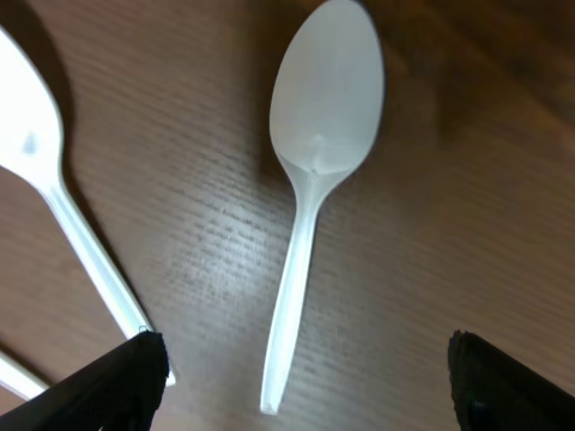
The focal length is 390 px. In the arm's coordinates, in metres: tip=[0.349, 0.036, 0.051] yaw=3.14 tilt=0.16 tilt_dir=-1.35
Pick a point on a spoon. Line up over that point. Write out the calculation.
Spoon: at (330, 82)
Going straight down, the gripper lands at: (306, 257)
Error right in the picture ~ 0.008 m
Error up in the picture ~ 0.065 m
Picture right, in the arm's axes = (cos(yaw), sin(yaw)) = (cos(3.14), sin(3.14)) = (-1.000, 0.002)
Picture up, in the arm's axes = (-sin(yaw), cos(yaw)) = (-0.002, -1.000)
Move = error right * picture right + error up * picture up = 0.008 * (-1.000, 0.002) + 0.065 * (-0.002, -1.000) = (-0.008, -0.065) m
Target = tip + move = (0.349, 0.036) + (-0.008, -0.065) = (0.341, -0.029) m
Distance to move = sqrt((-0.008)**2 + (-0.065)**2) = 0.065 m
Lined up before moving (within 0.02 m)? 0.065 >= 0.02, so no
